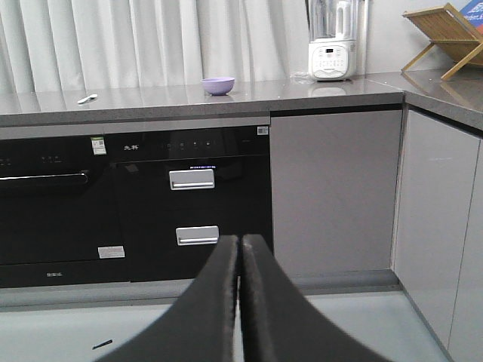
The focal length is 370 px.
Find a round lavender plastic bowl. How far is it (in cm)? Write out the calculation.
Pixel: (215, 86)
Edges: (203, 87), (233, 85)
Size in pixels = sqrt((233 - 203)^2 + (87 - 85)^2) = 30 px
Physical size: about 11.0 cm
Depth = focal length * physical size / size in pixels = 370 * 11.0 / 30 = 135.7 cm
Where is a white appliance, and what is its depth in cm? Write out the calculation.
Pixel: (337, 15)
Edges: (310, 39), (355, 40)
Size in pixels = sqrt((355 - 310)^2 + (40 - 39)^2) = 45 px
Physical size: about 18.4 cm
Depth = focal length * physical size / size in pixels = 370 * 18.4 / 45 = 151.3 cm
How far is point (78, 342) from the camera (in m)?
1.37
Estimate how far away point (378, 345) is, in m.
1.27
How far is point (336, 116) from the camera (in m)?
1.26
